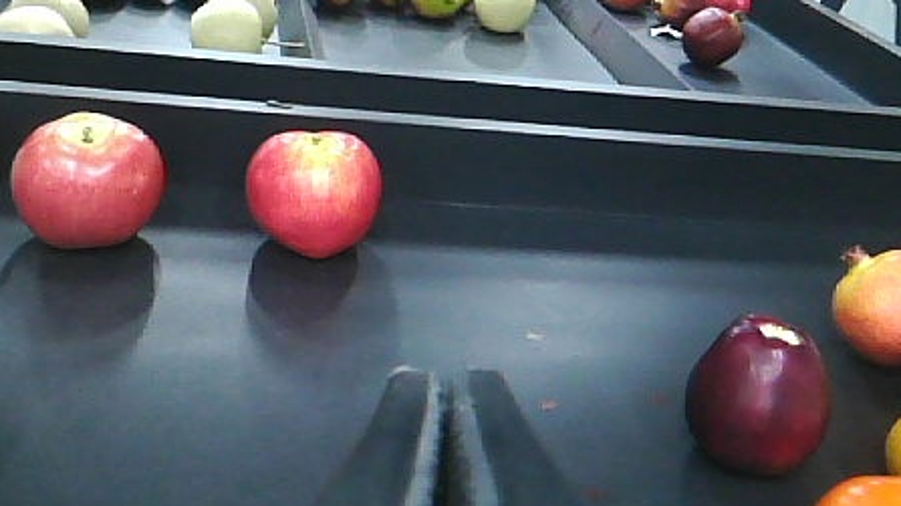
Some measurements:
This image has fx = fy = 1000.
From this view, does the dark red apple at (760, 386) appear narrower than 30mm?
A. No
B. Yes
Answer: A
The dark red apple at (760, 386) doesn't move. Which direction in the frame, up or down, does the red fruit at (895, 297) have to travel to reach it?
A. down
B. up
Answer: A
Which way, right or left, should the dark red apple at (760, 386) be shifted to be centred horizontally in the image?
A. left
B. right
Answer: A
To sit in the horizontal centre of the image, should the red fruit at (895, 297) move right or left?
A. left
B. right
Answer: A
